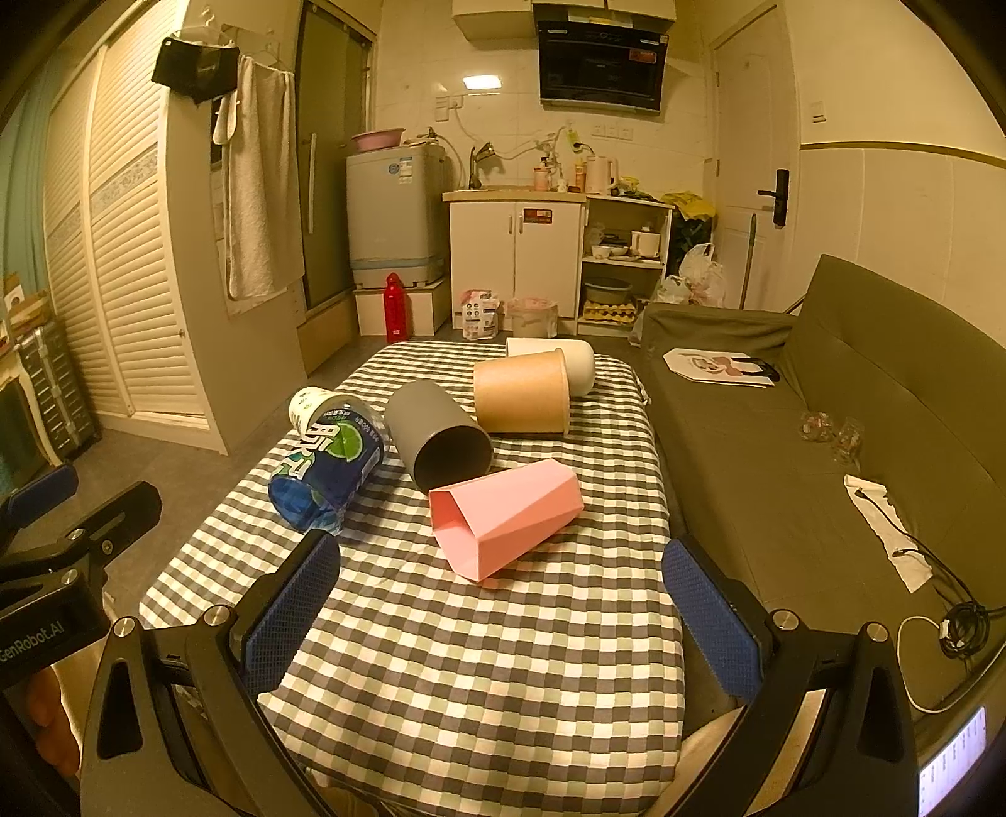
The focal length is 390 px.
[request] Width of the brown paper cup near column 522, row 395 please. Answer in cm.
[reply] I'd say 8.8 cm.
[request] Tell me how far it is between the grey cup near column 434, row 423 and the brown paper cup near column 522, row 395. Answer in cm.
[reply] That's roughly 9.8 cm.
